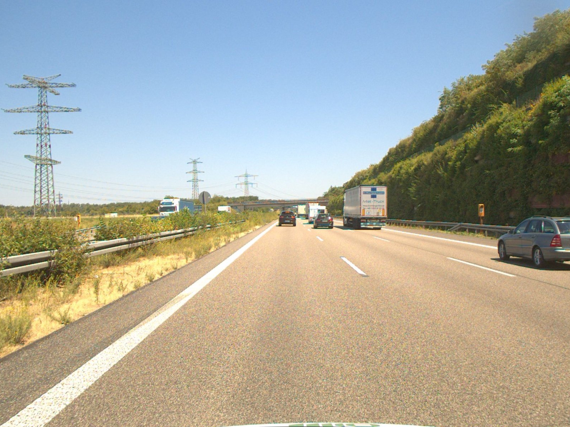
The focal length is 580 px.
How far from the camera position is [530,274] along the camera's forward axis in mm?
14340

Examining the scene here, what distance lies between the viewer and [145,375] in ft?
17.9

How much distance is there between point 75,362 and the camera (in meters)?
5.90

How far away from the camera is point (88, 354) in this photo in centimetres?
628

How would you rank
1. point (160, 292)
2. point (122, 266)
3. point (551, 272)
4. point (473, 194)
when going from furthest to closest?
1. point (473, 194)
2. point (122, 266)
3. point (551, 272)
4. point (160, 292)

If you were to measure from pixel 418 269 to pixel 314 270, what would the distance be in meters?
2.86

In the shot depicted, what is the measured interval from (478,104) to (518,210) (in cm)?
3189

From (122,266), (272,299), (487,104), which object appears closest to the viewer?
(272,299)

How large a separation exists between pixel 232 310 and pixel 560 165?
100 ft

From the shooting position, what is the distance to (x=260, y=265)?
1671 centimetres

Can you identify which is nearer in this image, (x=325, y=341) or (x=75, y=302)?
(x=325, y=341)

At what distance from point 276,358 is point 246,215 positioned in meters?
57.6

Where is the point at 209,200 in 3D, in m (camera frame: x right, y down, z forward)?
(-4.70, -0.74, 35.87)

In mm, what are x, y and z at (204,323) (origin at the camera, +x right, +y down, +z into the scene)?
(-1100, 1440, 7930)

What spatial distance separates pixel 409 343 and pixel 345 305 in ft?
9.15

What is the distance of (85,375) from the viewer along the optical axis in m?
5.47

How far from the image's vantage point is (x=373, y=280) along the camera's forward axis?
43.5 feet

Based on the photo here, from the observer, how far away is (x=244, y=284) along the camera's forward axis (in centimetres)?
1243

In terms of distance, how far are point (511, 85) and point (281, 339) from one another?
5892cm

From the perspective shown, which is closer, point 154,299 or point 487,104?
point 154,299

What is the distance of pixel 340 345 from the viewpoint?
6741mm

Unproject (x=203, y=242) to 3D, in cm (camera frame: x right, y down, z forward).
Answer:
(-333, 114, 2366)

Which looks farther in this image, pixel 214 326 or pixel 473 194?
pixel 473 194
